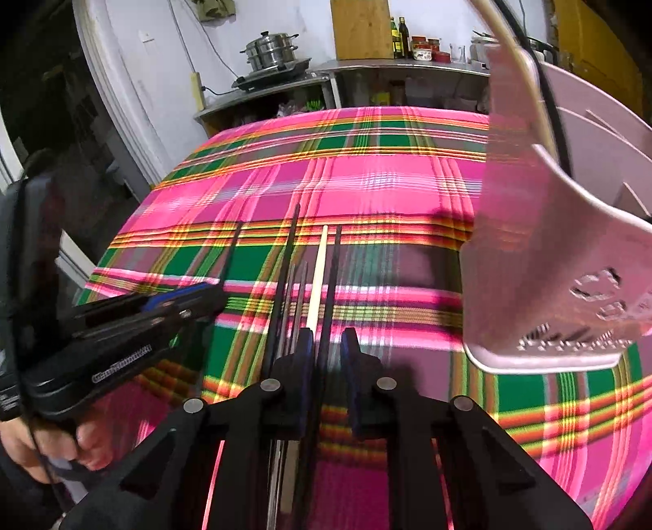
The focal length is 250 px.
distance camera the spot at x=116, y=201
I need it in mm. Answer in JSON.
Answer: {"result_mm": 2301}
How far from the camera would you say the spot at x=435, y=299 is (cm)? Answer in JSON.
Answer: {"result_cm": 14.4}
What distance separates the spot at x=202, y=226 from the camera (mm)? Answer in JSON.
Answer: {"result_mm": 244}
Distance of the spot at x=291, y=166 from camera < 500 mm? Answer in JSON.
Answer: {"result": true}
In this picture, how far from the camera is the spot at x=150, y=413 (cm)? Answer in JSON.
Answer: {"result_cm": 13.1}
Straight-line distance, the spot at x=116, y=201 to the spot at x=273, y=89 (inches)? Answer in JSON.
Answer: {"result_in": 112.0}
